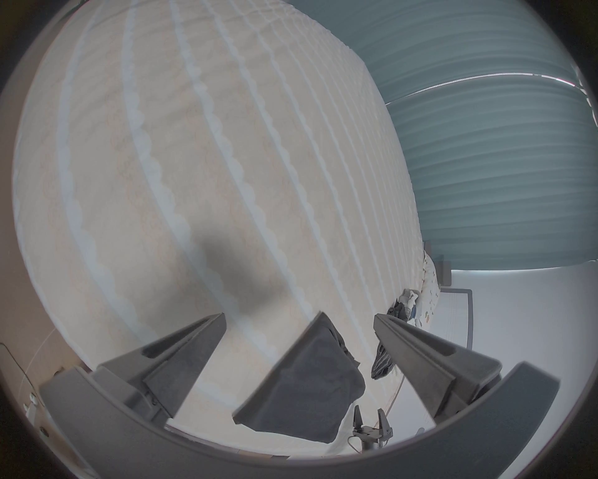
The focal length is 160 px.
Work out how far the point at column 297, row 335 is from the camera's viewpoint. roughly 20.2 cm
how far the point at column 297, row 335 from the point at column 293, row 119 roughly 31.8 cm
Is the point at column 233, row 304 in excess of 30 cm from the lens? no
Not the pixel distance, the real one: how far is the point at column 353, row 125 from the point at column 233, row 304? roughly 47.2 cm
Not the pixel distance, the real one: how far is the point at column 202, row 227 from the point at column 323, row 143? roughly 24.6 cm
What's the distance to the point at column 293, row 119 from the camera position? roughly 21.6 cm
